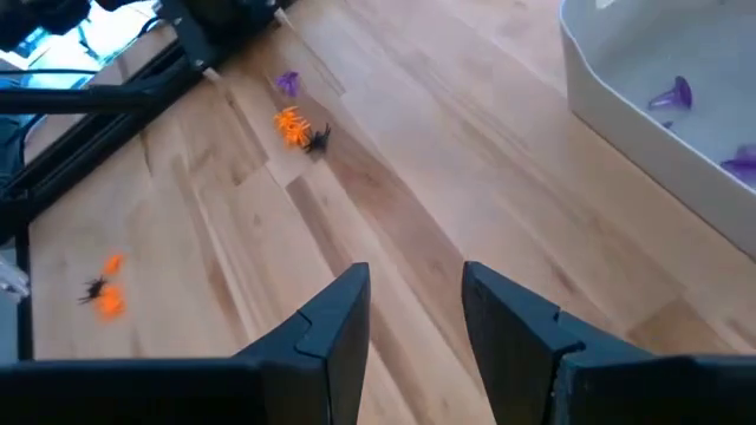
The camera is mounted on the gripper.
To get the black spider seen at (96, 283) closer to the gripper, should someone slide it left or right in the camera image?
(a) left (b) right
b
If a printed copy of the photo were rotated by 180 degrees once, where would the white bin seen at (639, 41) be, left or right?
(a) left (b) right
a
